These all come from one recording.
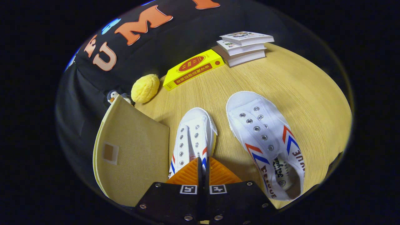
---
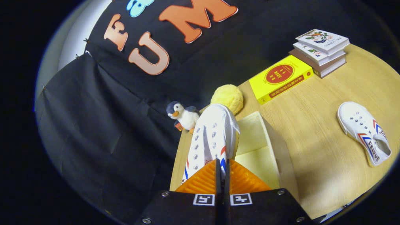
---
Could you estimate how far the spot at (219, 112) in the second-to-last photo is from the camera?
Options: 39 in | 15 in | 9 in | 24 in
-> 9 in
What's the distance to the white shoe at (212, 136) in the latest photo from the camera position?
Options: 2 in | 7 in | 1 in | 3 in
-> 7 in
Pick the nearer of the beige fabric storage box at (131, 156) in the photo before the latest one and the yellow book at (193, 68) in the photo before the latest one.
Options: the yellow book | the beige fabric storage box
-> the beige fabric storage box
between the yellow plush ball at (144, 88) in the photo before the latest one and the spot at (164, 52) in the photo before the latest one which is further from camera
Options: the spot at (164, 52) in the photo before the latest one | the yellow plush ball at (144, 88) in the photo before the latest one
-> the spot at (164, 52) in the photo before the latest one
